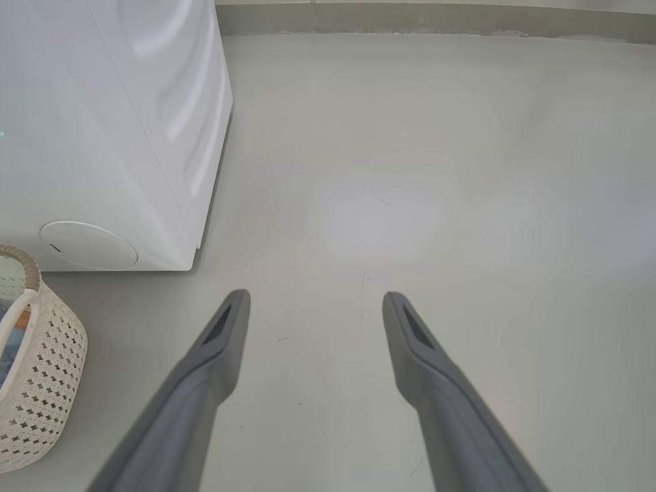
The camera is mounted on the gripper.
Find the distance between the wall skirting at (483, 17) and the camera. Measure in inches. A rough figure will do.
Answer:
approximately 33 inches
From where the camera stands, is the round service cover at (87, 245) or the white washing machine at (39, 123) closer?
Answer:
the white washing machine
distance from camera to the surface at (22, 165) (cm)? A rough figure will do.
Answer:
approximately 27 centimetres
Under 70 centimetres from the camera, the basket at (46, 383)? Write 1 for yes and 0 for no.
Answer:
1
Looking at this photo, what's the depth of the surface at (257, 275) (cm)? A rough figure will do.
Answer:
approximately 45 centimetres
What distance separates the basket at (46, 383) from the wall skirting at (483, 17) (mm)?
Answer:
approximately 1093 millimetres
